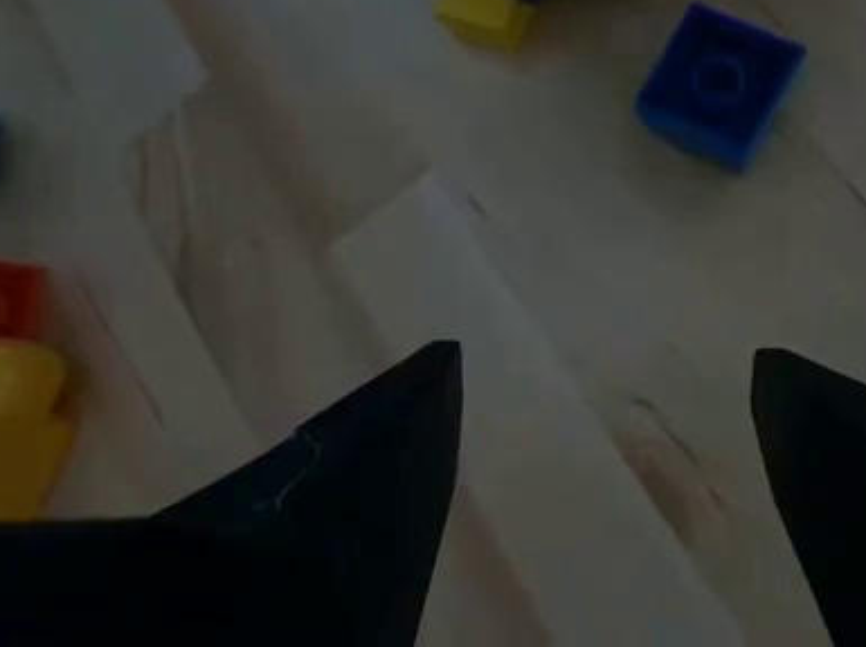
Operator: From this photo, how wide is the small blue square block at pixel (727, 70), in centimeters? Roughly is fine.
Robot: roughly 3 cm
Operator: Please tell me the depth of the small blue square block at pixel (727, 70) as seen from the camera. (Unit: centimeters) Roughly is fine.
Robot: About 19 cm from the camera.
